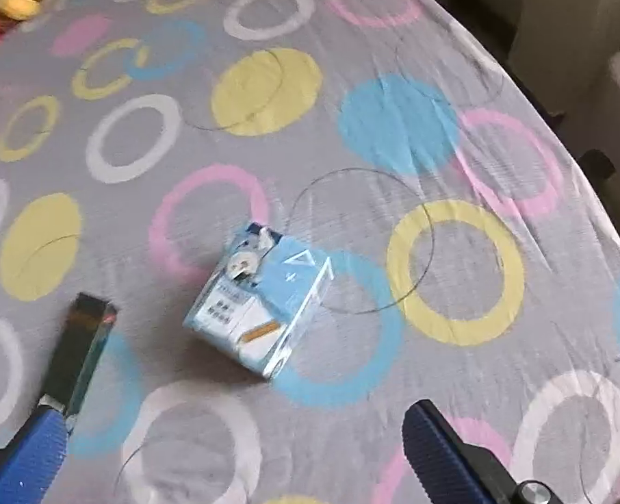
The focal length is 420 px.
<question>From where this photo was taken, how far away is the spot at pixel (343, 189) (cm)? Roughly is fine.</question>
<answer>32 cm</answer>
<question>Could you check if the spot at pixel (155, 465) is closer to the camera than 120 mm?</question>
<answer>no</answer>
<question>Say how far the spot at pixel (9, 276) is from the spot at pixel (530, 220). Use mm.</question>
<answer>455 mm</answer>
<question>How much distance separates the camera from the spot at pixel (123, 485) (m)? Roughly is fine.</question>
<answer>0.24 m</answer>
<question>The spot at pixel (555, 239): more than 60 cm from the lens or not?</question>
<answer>no</answer>
